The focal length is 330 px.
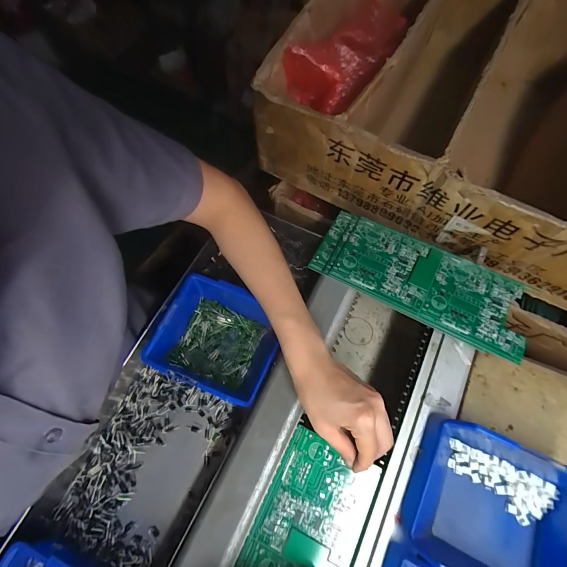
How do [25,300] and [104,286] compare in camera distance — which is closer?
[25,300]

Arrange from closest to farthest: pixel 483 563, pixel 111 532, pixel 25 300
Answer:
pixel 25 300 → pixel 483 563 → pixel 111 532

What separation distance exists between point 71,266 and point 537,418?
0.459 m

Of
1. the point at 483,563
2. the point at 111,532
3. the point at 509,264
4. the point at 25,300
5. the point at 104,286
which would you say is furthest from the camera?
the point at 509,264

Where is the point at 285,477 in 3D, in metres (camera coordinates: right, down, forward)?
(0.002, 0.197, 0.330)

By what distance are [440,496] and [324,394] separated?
164mm

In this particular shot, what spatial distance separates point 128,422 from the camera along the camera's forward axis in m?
0.390

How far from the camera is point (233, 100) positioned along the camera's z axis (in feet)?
4.595

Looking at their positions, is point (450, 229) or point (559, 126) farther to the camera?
point (559, 126)

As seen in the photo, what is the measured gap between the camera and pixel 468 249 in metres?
0.435

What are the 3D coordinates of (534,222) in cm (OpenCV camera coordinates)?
(25.8, -6.3, 33.5)

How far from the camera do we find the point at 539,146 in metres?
0.568

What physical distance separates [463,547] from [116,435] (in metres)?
0.378

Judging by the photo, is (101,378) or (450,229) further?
(450,229)

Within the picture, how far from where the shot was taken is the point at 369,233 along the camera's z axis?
408 millimetres

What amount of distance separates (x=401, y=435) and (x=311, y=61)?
1.434 ft

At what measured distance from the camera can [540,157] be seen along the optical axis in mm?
576

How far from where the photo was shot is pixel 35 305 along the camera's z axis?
0.731 ft

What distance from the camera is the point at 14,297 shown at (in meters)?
0.213

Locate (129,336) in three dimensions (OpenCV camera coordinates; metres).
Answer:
(-0.183, 0.063, 0.389)

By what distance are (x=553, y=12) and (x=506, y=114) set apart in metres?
0.140

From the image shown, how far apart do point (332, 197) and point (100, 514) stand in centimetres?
48.8

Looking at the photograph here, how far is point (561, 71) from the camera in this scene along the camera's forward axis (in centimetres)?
51.9
